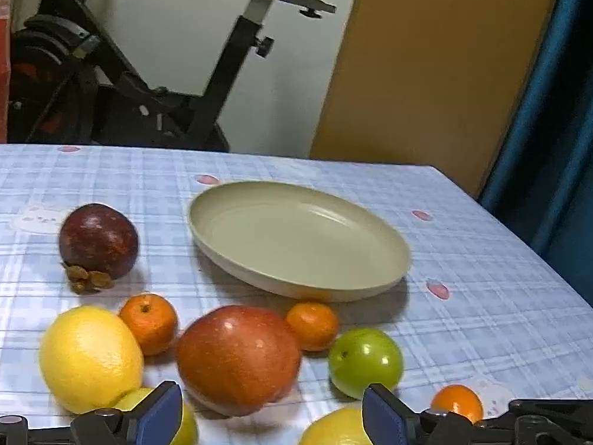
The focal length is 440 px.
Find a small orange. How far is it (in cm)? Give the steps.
Pixel: (148, 315)
Opposite edges: (135, 295), (168, 347)
Size in pixels = sqrt((168 - 135)^2 + (347 - 295)^2) = 62 px
Actual size ≈ 3.7 cm
Distance from the camera = focal length * actual size / size in pixels = 440 * 3.7 / 62 = 26.3 cm
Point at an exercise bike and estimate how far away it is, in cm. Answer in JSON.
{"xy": [59, 101], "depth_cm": 108.5}
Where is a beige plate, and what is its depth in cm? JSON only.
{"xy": [289, 240], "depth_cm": 39.9}
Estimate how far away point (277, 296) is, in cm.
34.5
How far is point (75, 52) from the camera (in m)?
0.976
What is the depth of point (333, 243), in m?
0.408
